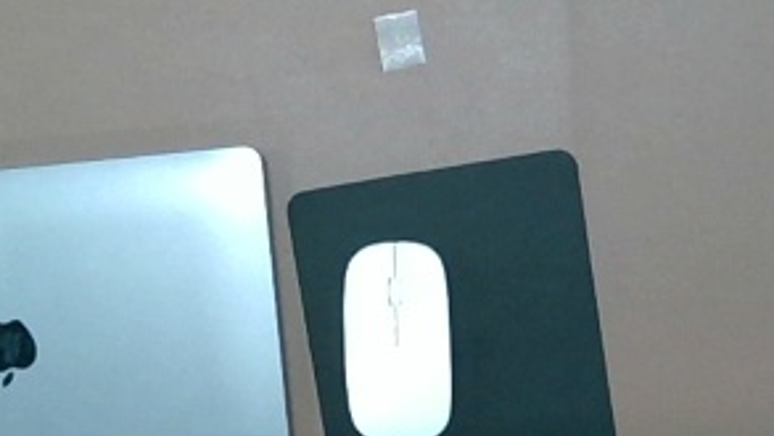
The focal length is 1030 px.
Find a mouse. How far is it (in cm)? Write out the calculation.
Pixel: (397, 339)
Edges: (344, 342), (450, 342)
Span in the image = 450 - 344 = 106 px
Real span ~ 5.8 cm
Distance from the camera = focal length * real span / span in the image = 1030 * 5.8 / 106 = 56.4 cm
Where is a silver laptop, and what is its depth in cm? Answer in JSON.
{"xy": [11, 352], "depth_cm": 57.8}
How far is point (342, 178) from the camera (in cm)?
56.9
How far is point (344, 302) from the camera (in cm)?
57.4
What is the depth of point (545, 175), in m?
0.563
